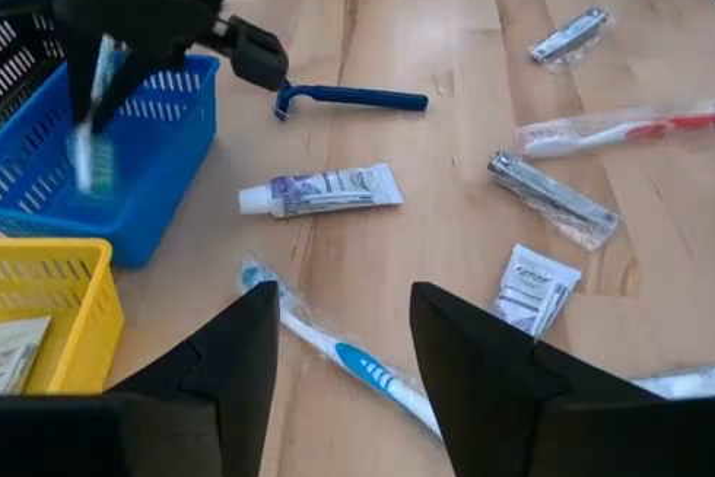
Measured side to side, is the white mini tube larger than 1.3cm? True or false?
true
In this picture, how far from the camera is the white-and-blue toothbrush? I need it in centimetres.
23.3cm
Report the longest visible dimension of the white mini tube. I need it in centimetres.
10.1cm
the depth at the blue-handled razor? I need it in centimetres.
35.7cm
